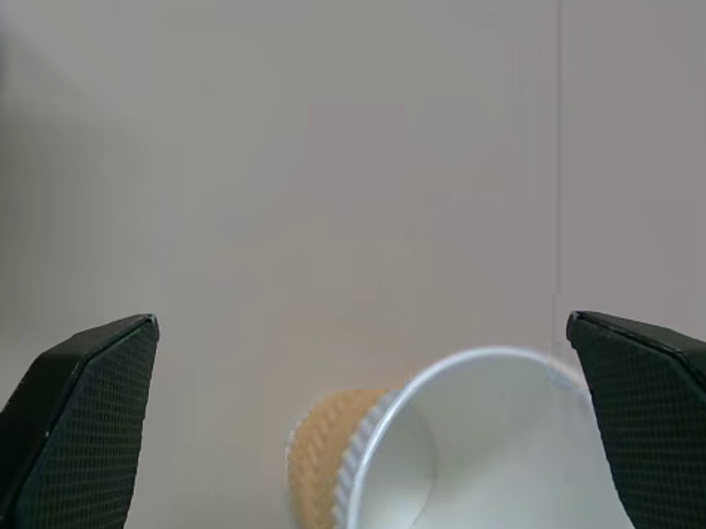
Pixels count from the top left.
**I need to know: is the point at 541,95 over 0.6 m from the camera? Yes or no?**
No.

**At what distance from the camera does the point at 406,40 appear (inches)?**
Around 9.7 in.

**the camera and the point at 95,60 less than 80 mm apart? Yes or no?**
No.

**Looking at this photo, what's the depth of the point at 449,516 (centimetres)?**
Around 19.8 cm.

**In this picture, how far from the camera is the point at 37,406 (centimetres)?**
Around 6.3 cm.

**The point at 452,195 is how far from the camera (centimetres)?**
Around 24.4 cm.

